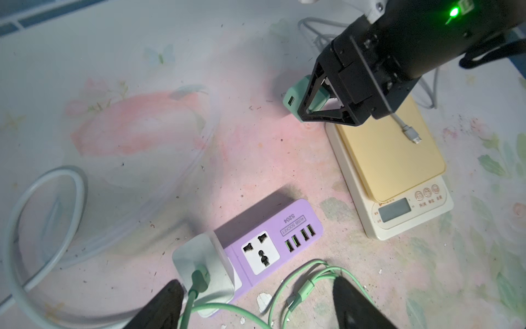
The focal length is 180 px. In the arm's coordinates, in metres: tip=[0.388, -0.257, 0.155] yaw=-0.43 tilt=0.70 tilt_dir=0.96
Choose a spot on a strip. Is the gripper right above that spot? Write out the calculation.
Strip: pixel (270, 241)
Where the gripper would land: (242, 248)
Error right in the picture ≈ 0.032 m
Error up in the picture ≈ 0.007 m
Picture right, in the arm's axes = (cos(yaw), sin(yaw)) = (cos(-0.43), sin(-0.43)) = (0.909, -0.417)
Picture up, in the arm's axes = (-sin(yaw), cos(yaw)) = (0.417, 0.909)
Move = error right · picture right + error up · picture up = 0.032 · (0.909, -0.417) + 0.007 · (0.417, 0.909) = (0.032, -0.007) m
New position = tip + move = (0.388, -0.257) + (0.032, -0.007) = (0.420, -0.264) m
Length of the move = √(0.032² + (-0.007)²) = 0.033 m
Lined up (within 0.02 m)? 0.033 ≥ 0.02, so no
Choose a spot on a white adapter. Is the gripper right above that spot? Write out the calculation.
White adapter: pixel (215, 257)
Where the gripper would land: (242, 248)
Error right in the picture ≈ -0.025 m
Error up in the picture ≈ 0.003 m
Picture right, in the arm's axes = (cos(yaw), sin(yaw)) = (cos(-0.43), sin(-0.43)) = (0.909, -0.417)
Picture up, in the arm's axes = (-sin(yaw), cos(yaw)) = (0.417, 0.909)
Move = error right · picture right + error up · picture up = -0.025 · (0.909, -0.417) + 0.003 · (0.417, 0.909) = (-0.021, 0.013) m
New position = tip + move = (0.388, -0.257) + (-0.021, 0.013) = (0.367, -0.244) m
Length of the move = √((-0.021)² + 0.013²) = 0.025 m
Lined up (within 0.02 m)? 0.025 ≥ 0.02, so no
